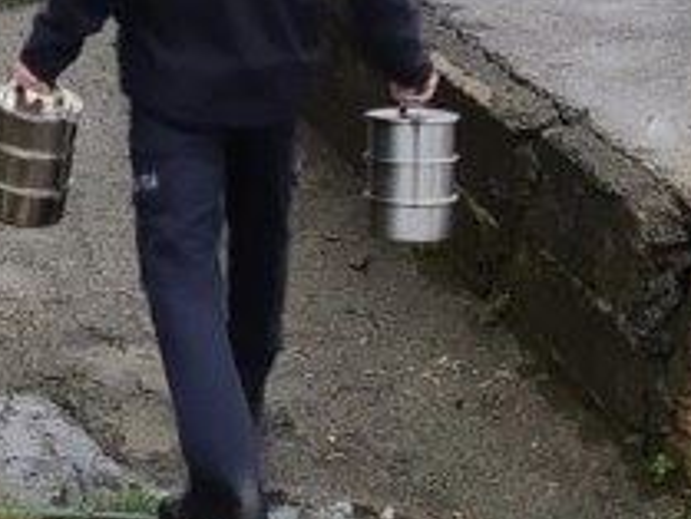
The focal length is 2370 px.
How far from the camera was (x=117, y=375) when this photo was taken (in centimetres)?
641

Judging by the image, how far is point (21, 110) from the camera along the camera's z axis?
5257mm

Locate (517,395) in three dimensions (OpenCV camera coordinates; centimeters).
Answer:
(47, 37, 650)

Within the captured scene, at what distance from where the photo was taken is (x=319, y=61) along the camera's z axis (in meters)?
5.25

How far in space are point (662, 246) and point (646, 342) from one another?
28 centimetres

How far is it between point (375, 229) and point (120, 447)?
3.15 ft

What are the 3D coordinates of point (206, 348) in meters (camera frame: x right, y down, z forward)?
(-0.30, 0.20, 5.20)

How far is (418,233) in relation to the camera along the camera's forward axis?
5.54m

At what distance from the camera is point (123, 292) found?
691 cm

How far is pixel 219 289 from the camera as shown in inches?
206

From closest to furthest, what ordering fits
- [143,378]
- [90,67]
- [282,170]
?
[282,170]
[143,378]
[90,67]

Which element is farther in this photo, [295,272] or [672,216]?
[295,272]

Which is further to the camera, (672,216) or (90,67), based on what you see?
(90,67)

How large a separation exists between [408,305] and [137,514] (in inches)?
66.5

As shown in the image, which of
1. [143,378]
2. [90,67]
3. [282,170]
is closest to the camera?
[282,170]

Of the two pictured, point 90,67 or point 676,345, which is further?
point 90,67

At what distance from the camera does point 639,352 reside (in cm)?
603

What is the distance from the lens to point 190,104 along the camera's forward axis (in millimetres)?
5057

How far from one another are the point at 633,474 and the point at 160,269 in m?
1.53

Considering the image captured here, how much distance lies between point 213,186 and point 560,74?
6.26 feet

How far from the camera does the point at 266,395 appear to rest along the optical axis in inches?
247

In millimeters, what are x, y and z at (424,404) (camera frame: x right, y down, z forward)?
(213, 392, 6444)

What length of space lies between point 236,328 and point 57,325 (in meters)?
1.27
